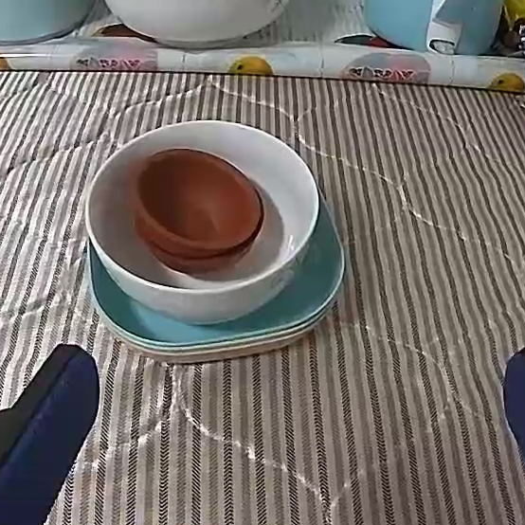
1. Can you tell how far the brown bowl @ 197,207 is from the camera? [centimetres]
Estimated at 33 centimetres.
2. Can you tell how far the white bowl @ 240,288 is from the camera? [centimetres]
Estimated at 26 centimetres.
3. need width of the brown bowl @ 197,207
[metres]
0.07 metres
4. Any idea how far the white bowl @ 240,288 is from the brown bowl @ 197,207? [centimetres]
Around 8 centimetres, point to point.
